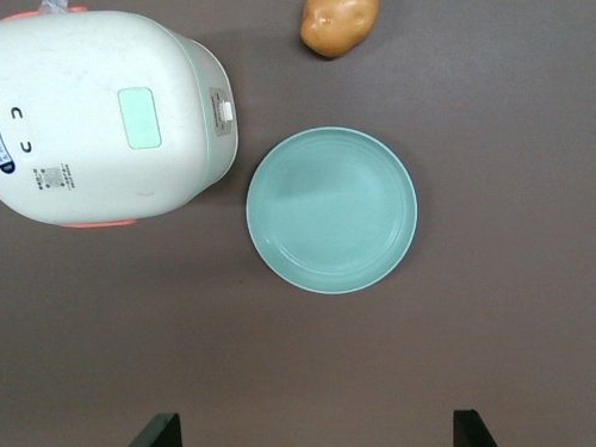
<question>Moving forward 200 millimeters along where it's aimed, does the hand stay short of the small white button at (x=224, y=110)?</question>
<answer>yes</answer>
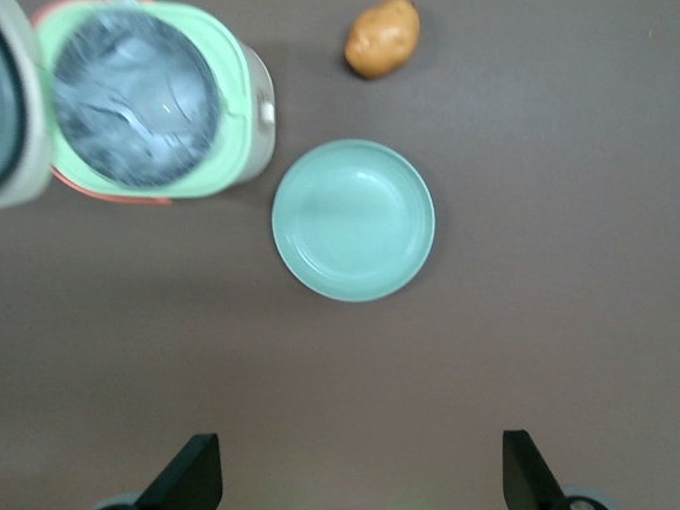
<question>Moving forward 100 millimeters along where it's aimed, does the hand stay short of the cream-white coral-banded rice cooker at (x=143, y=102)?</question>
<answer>yes</answer>
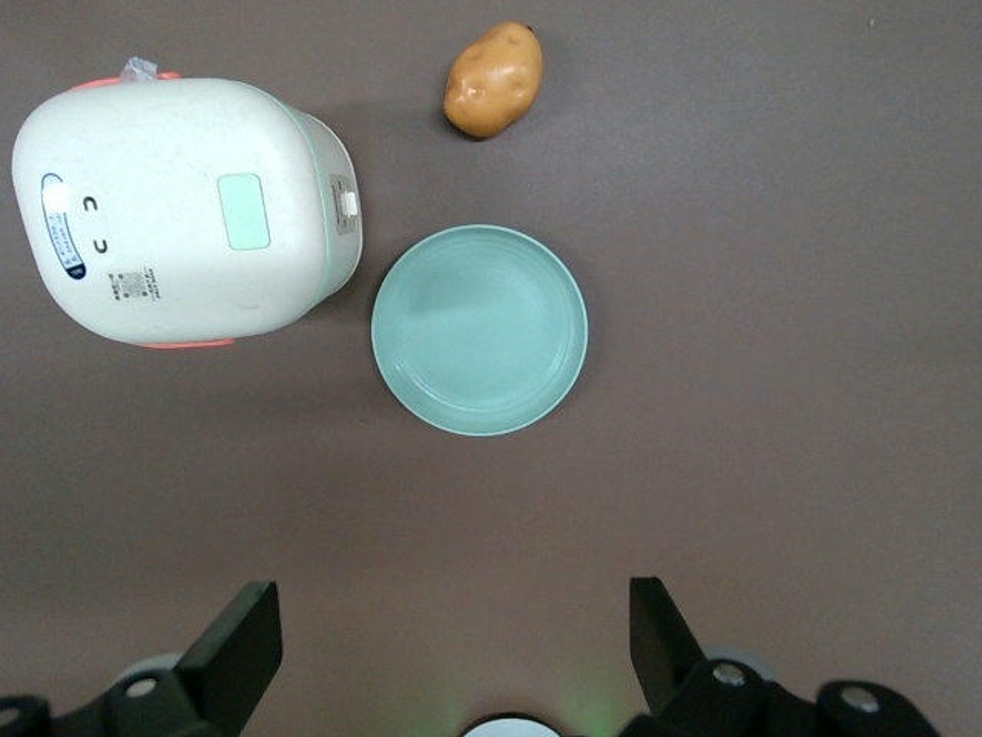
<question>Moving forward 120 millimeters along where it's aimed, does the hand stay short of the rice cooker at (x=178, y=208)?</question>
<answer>yes</answer>
